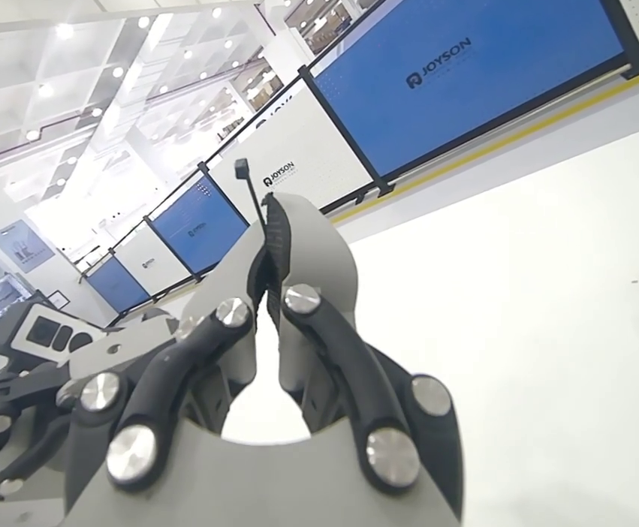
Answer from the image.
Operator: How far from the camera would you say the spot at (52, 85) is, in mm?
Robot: 3548 mm.
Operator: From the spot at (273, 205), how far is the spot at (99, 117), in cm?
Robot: 617.4 cm.
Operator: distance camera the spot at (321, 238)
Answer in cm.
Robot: 10.8 cm.
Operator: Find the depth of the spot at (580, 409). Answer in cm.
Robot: 22.4 cm.
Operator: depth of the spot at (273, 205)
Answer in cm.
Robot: 11.6 cm.
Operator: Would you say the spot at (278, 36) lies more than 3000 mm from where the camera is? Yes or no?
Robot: Yes.
